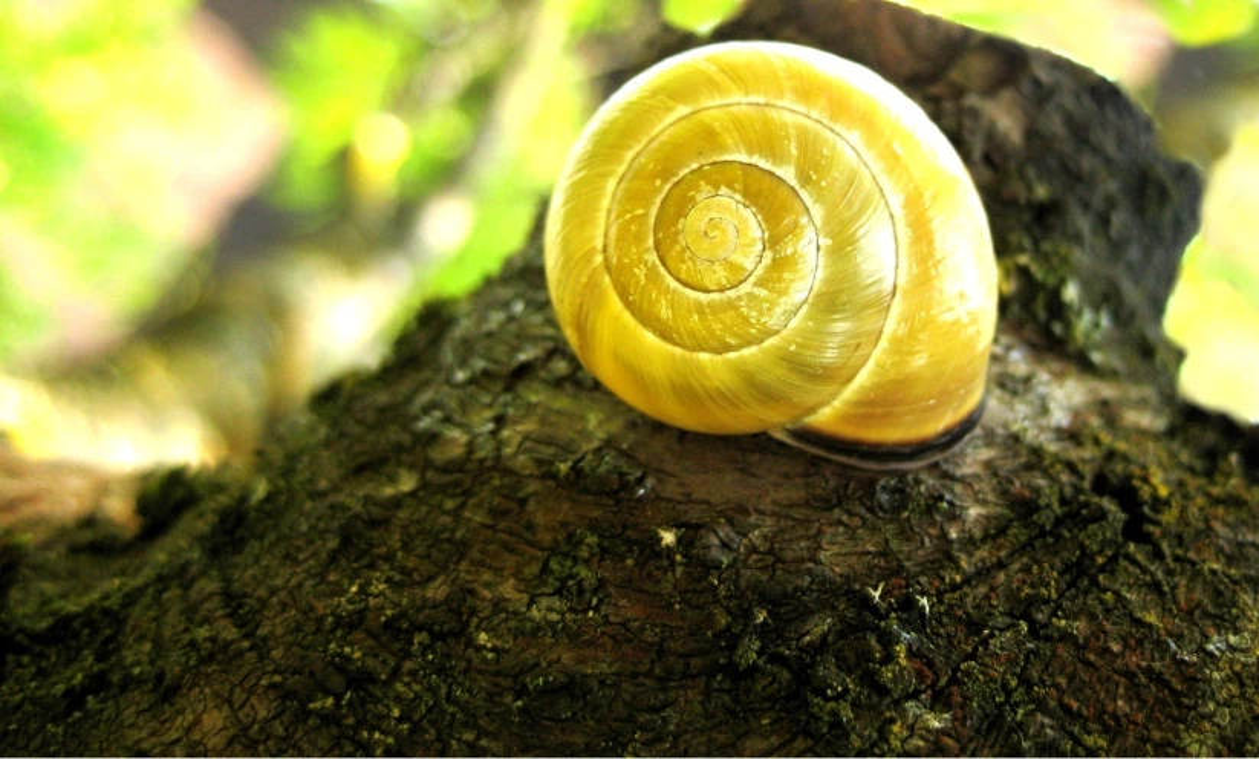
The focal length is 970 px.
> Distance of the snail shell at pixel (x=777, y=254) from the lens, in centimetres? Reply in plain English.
It's 4.3 centimeters away.
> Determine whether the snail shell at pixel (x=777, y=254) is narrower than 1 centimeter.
No
